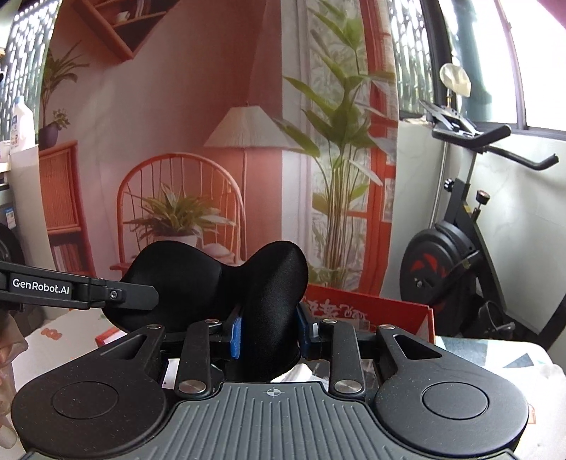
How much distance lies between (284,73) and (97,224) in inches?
30.93

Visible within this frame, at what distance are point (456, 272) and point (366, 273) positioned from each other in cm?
35.9

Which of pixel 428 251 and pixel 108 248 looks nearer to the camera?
pixel 108 248

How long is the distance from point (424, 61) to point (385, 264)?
4.685 ft

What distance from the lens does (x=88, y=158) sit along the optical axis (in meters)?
0.691

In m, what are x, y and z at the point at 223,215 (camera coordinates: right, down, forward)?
(-0.148, -0.103, 0.820)

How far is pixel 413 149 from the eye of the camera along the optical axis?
1.127 metres

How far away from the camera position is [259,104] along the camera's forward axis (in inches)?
27.99

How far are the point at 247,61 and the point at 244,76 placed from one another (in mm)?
53

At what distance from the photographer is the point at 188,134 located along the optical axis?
720 millimetres

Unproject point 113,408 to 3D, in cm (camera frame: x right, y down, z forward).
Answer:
(-3.5, 3.6, 4.4)

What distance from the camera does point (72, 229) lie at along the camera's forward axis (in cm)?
75.8

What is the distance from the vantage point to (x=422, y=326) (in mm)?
279

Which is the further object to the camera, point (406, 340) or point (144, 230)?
point (144, 230)

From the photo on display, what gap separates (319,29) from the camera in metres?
0.633

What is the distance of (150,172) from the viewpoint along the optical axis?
744mm

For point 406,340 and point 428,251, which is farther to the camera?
point 428,251
